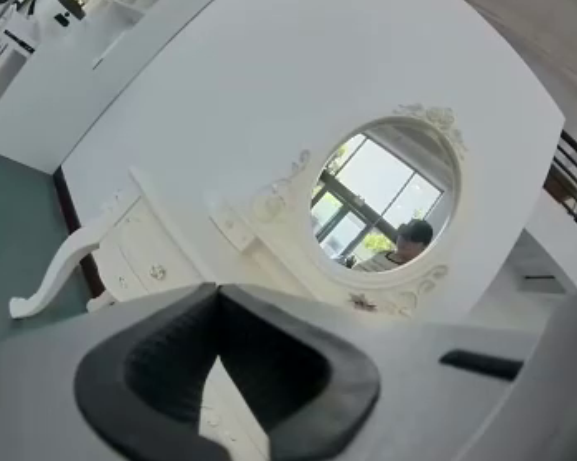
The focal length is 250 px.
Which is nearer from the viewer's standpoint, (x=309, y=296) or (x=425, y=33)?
(x=309, y=296)

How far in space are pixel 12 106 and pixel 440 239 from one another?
207.4 cm

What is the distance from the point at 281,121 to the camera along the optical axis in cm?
96.7

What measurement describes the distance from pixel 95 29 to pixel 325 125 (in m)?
1.711

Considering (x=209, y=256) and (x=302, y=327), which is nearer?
(x=302, y=327)

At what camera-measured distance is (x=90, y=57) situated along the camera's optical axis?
893mm

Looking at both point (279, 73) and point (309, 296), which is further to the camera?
point (279, 73)

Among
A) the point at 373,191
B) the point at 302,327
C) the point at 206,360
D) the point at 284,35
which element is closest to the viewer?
the point at 302,327

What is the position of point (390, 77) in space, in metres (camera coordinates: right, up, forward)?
(0.478, 0.626, 0.957)

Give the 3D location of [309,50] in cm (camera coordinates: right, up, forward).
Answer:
(14.7, 85.7, 103.5)

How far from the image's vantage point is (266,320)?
0.087 meters

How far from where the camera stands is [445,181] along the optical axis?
0.853m

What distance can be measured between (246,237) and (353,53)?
967 mm

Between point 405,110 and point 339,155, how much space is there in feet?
1.070

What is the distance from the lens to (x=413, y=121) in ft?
2.938

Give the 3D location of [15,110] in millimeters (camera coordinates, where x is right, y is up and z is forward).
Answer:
(-1467, 578, 727)

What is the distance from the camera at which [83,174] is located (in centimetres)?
104.0

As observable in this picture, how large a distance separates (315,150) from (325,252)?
372 millimetres

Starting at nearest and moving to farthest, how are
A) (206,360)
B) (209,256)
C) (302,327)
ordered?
(302,327), (206,360), (209,256)

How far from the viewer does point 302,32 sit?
3.507 ft

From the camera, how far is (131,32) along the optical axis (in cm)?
95.8

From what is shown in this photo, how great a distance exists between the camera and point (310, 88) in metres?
0.987

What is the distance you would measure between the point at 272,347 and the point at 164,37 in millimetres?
1810
